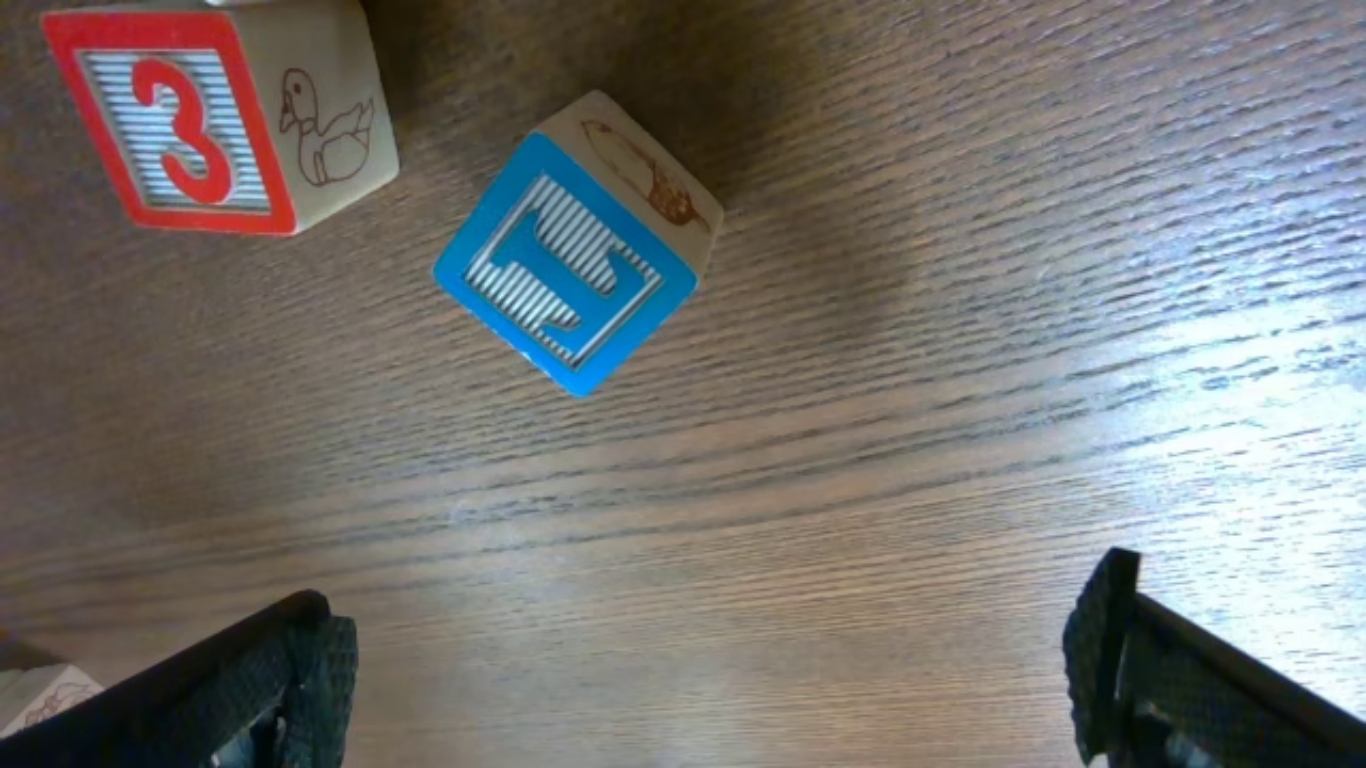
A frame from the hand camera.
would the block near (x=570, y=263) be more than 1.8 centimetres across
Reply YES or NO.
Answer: YES
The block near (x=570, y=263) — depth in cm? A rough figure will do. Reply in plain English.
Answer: The camera sees the block near (x=570, y=263) at a depth of 10 centimetres.
